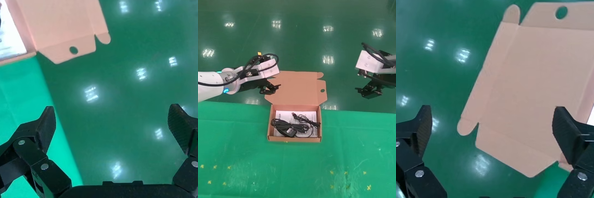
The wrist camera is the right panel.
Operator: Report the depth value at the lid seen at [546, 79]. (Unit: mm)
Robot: 405 mm
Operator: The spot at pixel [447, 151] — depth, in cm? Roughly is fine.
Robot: 51 cm
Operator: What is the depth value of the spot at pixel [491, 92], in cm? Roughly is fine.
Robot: 47 cm
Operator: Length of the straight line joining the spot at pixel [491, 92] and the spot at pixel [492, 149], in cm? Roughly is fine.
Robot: 13 cm
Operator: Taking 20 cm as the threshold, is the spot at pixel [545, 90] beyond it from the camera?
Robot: yes
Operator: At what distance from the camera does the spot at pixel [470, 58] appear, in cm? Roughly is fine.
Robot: 56 cm
